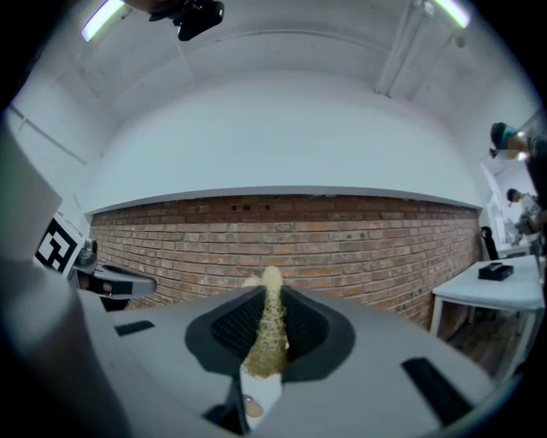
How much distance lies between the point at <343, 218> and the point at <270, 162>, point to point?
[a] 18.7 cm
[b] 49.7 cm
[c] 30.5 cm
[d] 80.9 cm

[b] 49.7 cm

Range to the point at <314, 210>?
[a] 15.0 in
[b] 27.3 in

[b] 27.3 in

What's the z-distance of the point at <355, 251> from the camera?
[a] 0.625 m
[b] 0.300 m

[a] 0.625 m

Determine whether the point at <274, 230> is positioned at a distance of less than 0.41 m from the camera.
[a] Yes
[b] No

[b] No

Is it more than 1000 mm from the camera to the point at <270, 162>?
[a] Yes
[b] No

[b] No

